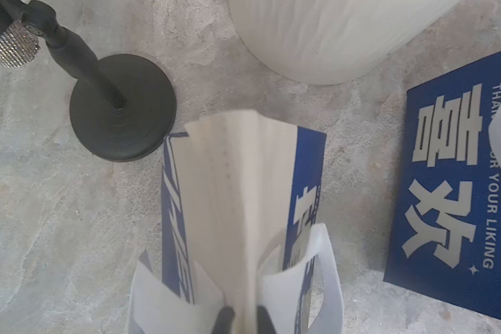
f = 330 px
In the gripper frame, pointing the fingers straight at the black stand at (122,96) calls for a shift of 12 centimeters to the left and 4 centimeters down.
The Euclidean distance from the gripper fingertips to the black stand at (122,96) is 29 centimeters.
